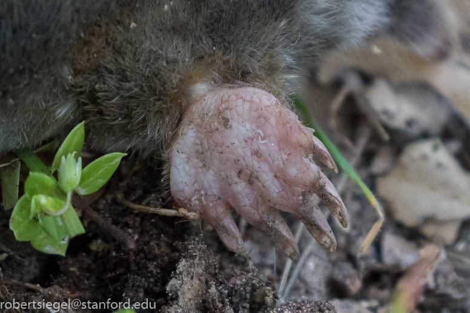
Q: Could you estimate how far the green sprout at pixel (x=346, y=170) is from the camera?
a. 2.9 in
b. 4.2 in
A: a
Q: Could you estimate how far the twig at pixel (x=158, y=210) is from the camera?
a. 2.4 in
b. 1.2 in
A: a
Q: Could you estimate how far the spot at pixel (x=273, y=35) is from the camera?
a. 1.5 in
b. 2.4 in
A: b
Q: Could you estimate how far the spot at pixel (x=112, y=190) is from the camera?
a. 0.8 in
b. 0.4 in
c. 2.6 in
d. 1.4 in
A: c
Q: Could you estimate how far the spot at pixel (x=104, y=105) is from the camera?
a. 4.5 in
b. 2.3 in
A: b
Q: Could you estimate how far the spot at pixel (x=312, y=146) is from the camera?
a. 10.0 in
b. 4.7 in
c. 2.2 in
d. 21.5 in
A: c
